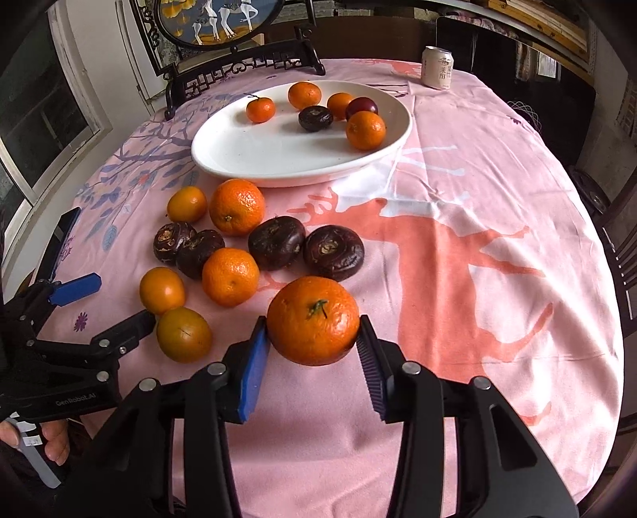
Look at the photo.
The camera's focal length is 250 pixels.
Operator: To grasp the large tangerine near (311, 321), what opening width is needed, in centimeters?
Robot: For the large tangerine near (311, 321), the width is 4 centimeters.
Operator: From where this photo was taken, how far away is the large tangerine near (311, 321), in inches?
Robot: Measured from the camera, the large tangerine near (311, 321) is 4 inches away.
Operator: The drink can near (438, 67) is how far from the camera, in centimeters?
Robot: The range from the camera to the drink can near (438, 67) is 31 centimeters.
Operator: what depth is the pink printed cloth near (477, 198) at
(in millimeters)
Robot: The pink printed cloth near (477, 198) appears at a camera distance of 187 millimeters.
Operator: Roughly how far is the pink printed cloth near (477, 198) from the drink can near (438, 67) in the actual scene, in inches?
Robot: The pink printed cloth near (477, 198) and the drink can near (438, 67) are 14 inches apart.
